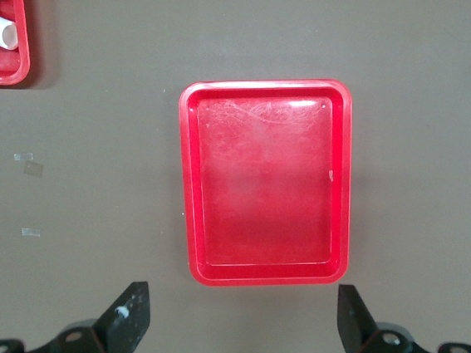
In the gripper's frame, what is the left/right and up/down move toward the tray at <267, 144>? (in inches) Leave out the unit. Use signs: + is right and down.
[0.5, -2.6]
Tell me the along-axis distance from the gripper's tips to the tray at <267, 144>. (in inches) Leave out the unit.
14.9
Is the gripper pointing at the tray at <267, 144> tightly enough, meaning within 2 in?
No.
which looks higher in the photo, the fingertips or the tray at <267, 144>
The tray at <267, 144>.
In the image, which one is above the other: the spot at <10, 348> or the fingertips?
The fingertips.
